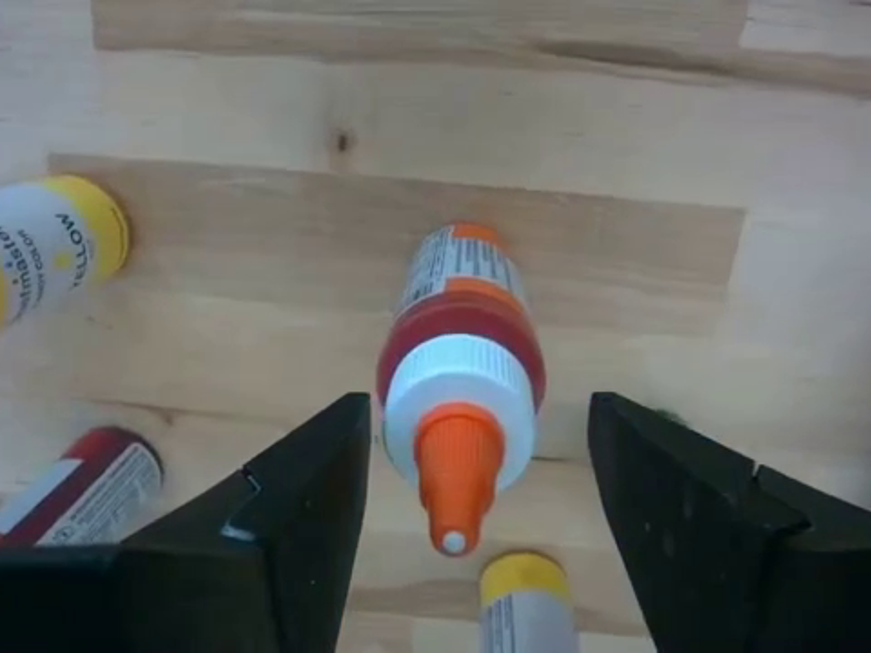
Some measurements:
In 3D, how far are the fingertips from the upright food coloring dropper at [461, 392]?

0.6 in.

